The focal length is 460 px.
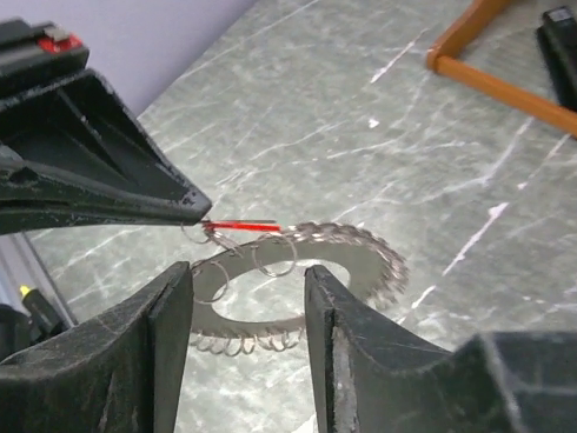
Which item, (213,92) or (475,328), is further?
(213,92)

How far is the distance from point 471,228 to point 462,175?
6.3 cm

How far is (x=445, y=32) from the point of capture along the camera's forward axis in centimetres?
54.6

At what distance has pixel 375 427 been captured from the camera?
67mm

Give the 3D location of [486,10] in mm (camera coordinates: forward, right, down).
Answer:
(554, 234, -245)

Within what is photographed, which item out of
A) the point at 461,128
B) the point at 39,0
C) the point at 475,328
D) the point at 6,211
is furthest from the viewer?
the point at 39,0

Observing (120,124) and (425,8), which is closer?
(120,124)

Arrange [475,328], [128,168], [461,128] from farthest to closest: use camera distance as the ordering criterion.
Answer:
[461,128] > [475,328] > [128,168]

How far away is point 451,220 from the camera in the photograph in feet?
1.59

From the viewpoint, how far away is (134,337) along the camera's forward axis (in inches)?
3.62

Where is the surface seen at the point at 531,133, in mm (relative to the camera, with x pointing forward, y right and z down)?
(500, 257, -88)

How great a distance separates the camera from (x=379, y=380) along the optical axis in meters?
0.06

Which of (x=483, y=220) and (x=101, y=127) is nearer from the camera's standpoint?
(x=101, y=127)

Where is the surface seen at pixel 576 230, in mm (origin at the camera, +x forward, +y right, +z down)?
(443, 270, 13)

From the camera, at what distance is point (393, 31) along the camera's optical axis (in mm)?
626

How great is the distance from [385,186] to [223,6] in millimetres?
444

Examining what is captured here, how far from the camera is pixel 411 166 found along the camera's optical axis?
0.53m

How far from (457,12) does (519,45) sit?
0.324 ft

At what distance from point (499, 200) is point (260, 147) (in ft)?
0.96

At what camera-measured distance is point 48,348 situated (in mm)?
78

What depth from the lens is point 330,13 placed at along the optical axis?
680 mm

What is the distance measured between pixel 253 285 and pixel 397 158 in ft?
0.72

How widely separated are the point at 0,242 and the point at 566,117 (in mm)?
765
